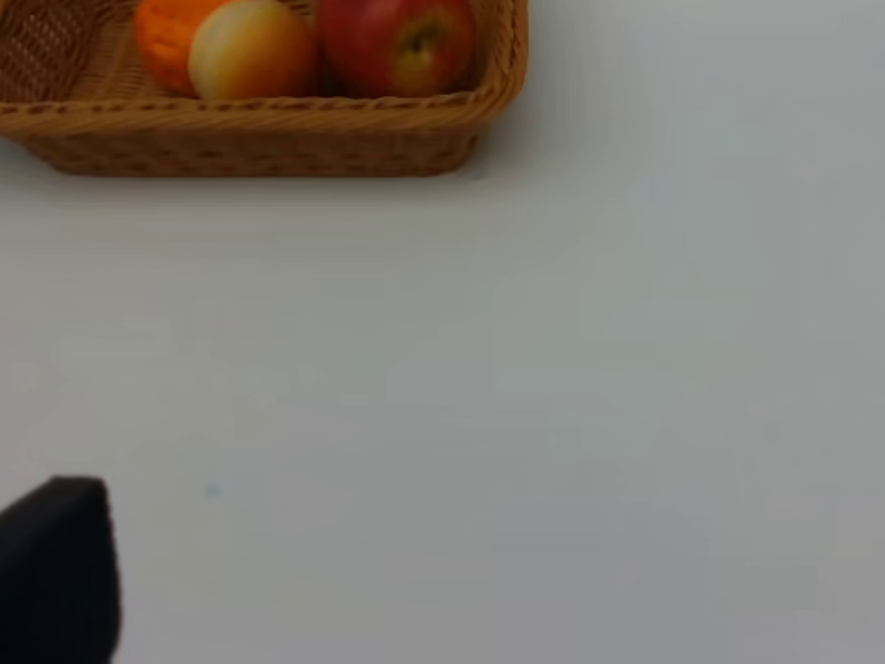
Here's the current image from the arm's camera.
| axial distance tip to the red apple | 435mm |
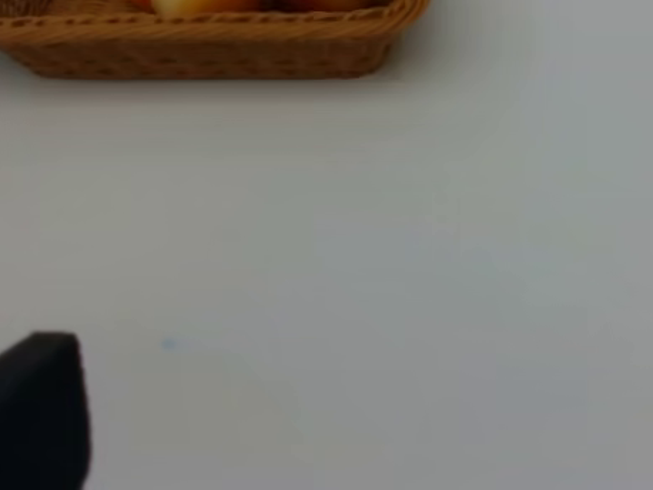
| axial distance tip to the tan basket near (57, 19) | 396mm |
